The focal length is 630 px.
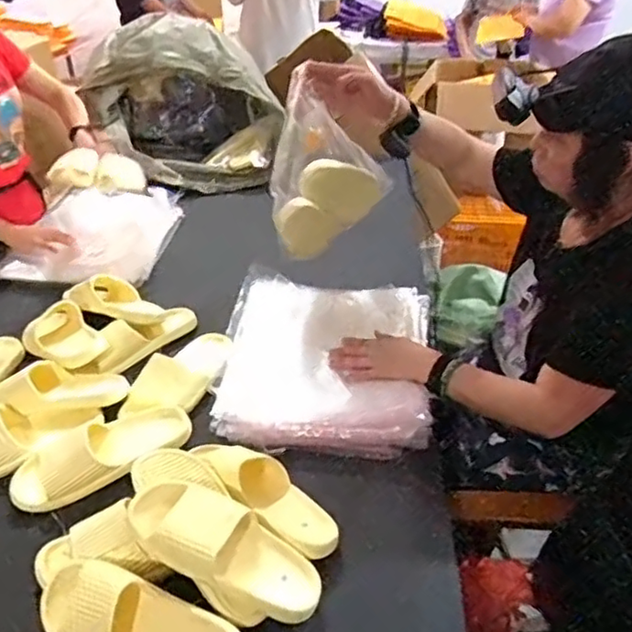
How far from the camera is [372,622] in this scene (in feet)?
2.98

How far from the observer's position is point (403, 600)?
932 millimetres

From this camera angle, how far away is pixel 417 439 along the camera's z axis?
0.99m

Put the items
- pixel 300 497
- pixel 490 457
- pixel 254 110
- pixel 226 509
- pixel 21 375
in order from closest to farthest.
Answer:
pixel 226 509
pixel 300 497
pixel 21 375
pixel 490 457
pixel 254 110

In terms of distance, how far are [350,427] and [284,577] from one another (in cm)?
27.6

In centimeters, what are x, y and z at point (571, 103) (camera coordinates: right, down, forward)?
(37.7, -31.5, 93.7)

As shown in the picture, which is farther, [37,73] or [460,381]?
[37,73]

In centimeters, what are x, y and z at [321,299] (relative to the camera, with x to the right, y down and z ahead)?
(1.0, -3.2, 127.9)

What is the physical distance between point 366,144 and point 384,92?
0.13 metres

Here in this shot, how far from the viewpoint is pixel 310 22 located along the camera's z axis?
8.288 ft

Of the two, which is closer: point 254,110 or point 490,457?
point 490,457

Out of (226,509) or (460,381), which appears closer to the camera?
(226,509)

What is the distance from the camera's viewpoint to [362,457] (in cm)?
98.8

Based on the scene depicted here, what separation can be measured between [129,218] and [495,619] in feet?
3.82

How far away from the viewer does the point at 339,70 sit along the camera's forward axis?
3.535ft

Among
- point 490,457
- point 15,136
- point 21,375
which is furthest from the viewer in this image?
point 15,136

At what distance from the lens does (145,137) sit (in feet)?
6.18

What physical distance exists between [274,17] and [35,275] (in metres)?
1.62

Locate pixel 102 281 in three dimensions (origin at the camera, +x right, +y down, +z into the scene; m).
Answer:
(-0.430, -0.069, 1.273)

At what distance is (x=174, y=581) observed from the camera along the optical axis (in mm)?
787

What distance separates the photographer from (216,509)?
2.597 feet

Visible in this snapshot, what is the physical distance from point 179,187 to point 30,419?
812mm

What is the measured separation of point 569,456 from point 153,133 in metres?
1.43
